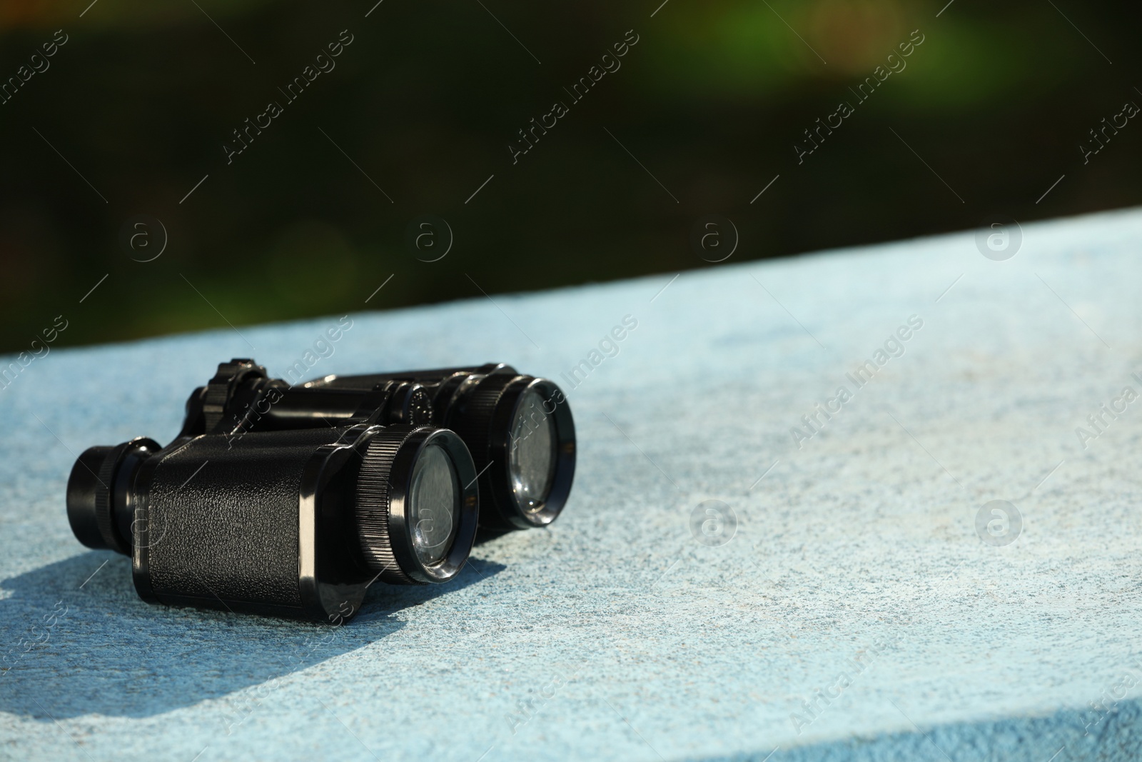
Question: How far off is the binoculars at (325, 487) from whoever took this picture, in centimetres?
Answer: 42.6 centimetres

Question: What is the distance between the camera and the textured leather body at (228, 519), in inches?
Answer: 17.1 inches

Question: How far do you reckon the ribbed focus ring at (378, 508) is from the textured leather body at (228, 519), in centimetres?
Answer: 4.2 centimetres

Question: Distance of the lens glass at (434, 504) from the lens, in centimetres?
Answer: 44.5 centimetres

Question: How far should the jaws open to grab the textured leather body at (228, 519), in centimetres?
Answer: 5.1 centimetres

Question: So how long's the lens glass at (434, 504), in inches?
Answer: 1.3 inches

